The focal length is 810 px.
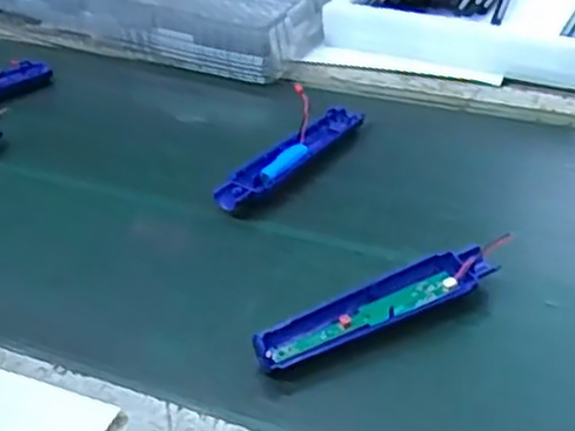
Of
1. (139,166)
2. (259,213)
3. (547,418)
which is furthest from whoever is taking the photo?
(139,166)

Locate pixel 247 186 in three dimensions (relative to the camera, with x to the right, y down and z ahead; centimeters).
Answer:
(-3.2, -2.4, 66.4)

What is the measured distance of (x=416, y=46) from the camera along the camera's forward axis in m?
0.838

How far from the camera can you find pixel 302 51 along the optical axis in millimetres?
851

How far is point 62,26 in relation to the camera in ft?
3.104

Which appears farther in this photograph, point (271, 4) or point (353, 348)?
point (271, 4)

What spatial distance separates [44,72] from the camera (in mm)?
871

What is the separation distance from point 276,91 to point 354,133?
0.132 metres

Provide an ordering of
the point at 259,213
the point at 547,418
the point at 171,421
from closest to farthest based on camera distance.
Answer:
the point at 171,421, the point at 547,418, the point at 259,213

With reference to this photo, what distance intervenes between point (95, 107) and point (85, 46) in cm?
11.8

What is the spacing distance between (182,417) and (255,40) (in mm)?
428

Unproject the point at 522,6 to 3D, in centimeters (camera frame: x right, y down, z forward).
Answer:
(25.2, -22.4, 85.0)

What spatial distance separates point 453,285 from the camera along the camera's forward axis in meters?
0.547

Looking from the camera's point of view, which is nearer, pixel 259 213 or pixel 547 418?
pixel 547 418

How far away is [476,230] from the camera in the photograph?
0.651m

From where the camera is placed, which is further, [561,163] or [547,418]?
[561,163]

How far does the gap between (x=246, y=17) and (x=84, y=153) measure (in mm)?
227

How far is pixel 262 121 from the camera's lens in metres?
0.797

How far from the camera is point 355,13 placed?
0.865 m

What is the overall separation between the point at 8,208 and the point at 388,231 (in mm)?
324

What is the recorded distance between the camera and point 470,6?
0.854 m

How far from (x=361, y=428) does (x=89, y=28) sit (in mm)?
594

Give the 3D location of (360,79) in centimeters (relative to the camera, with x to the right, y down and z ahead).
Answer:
(7.3, -13.8, 81.3)
